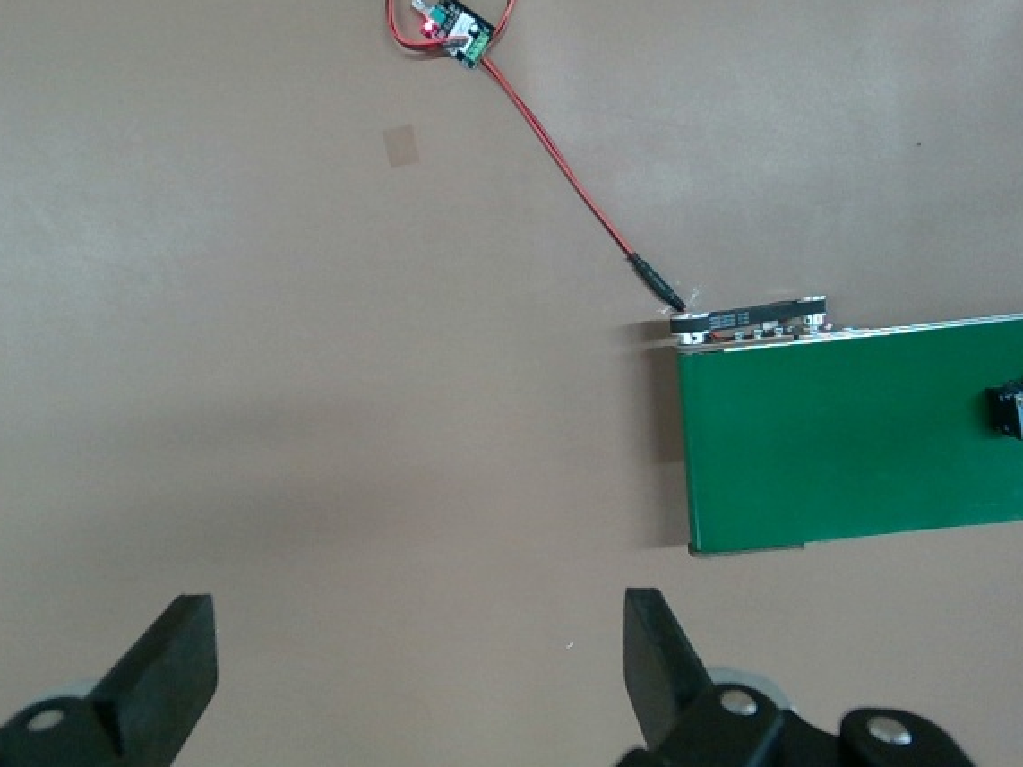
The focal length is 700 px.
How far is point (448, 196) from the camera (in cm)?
54.9
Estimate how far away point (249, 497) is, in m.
0.581
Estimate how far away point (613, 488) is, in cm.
57.4
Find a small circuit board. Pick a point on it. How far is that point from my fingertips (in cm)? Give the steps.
Where the fingertips would meet: pixel (424, 607), depth ≈ 16.4 cm
Small circuit board: pixel (452, 22), depth ≈ 52.2 cm
Forward = object depth - fingertip depth = 52.2 - 16.4 = 35.8 cm
Right of the fingertips ≈ -0.2 cm
Down from the fingertips ≈ -30.5 cm
Total distance = sqrt(forward^2 + right^2 + down^2) = sqrt(35.8^2 + (-0.2)^2 + (-30.5)^2) = 47.0 cm
